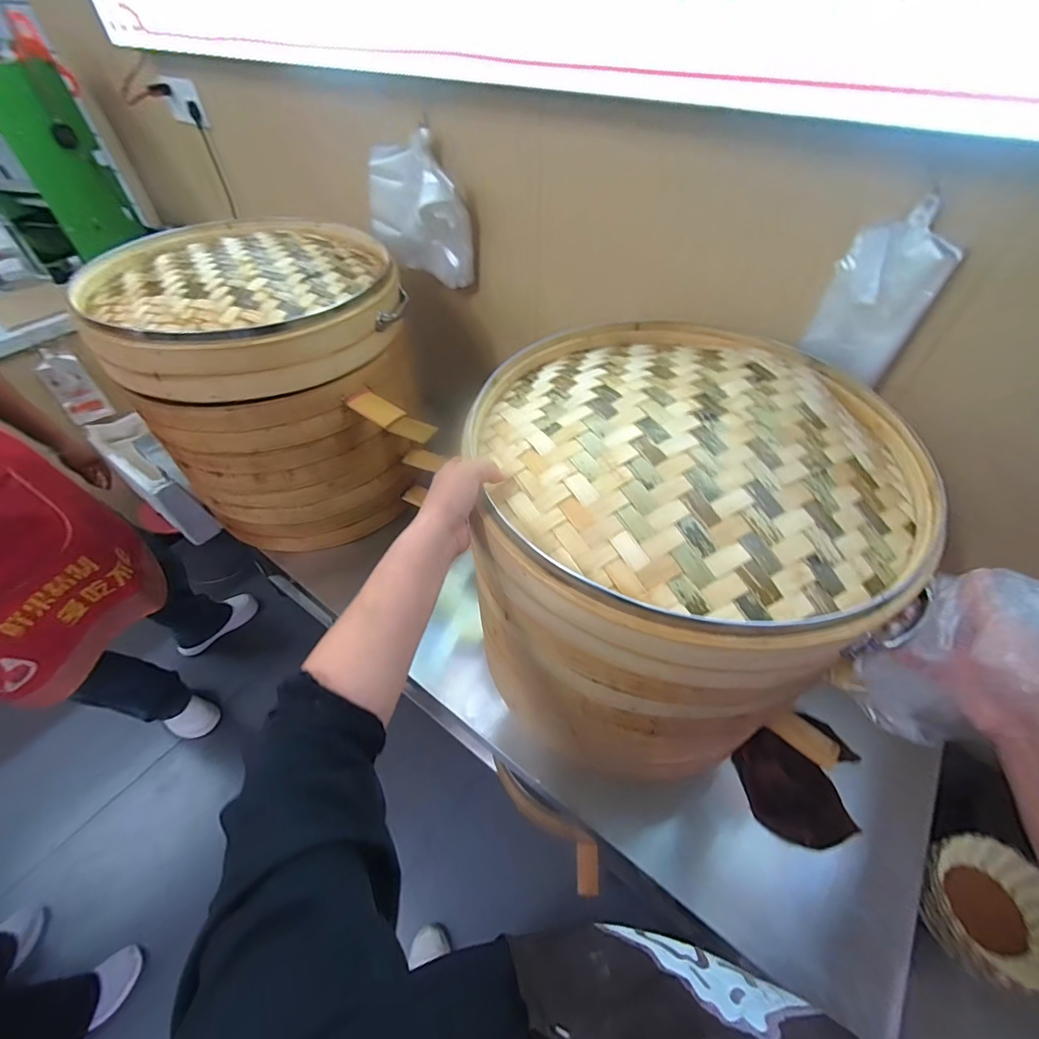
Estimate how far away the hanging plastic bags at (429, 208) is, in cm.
88.4
